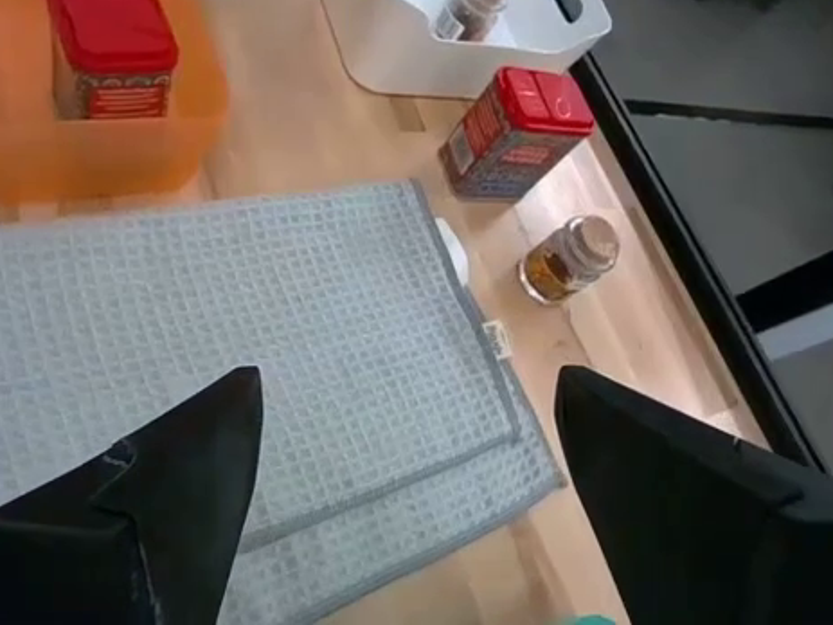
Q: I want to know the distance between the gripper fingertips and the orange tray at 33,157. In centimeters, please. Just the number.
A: 23.6
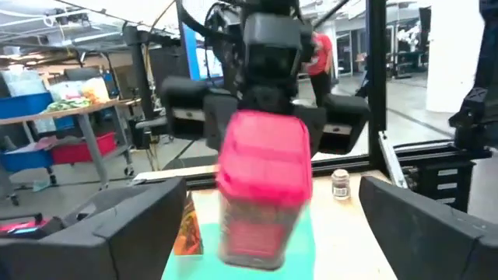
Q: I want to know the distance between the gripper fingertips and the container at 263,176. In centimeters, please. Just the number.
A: 1.7
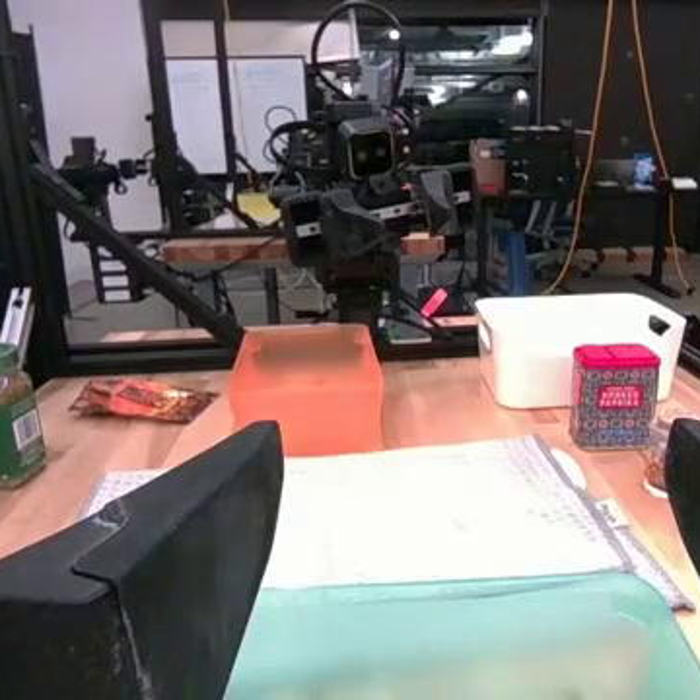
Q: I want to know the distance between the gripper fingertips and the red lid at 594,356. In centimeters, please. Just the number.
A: 43.9
